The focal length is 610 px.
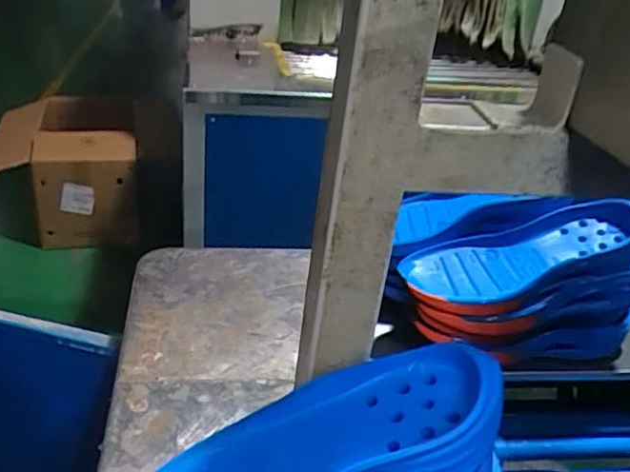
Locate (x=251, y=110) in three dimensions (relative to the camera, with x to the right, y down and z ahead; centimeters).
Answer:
(-15.4, -30.2, 146.6)

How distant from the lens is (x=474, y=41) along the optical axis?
1830 millimetres

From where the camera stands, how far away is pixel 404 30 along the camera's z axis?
0.291 metres

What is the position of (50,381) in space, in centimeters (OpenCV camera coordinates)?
(-32.7, 18.0, 73.9)

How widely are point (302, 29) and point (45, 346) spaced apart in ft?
5.957

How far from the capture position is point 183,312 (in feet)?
2.162

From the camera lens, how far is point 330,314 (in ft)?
1.241

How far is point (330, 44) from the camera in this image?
200.1cm

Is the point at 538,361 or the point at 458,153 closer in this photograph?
the point at 458,153

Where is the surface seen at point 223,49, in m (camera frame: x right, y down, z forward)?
(-0.288, -0.590, 1.911)

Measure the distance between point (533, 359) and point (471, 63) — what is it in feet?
4.584

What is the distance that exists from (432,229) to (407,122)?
35.6cm

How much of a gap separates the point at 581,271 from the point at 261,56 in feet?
4.327

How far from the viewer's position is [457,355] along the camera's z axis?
14.07 inches

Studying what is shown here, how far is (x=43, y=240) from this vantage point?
2.179 metres

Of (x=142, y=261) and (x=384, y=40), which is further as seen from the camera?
(x=142, y=261)

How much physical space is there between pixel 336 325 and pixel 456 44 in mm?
1609

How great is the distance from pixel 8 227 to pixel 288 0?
1.368 metres

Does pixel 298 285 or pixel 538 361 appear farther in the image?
pixel 298 285

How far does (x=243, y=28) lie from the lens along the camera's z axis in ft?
6.583

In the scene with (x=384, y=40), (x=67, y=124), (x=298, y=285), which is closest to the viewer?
(x=384, y=40)

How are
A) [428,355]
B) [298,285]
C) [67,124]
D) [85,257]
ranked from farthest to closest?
[67,124]
[85,257]
[298,285]
[428,355]

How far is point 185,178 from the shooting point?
5.188 ft
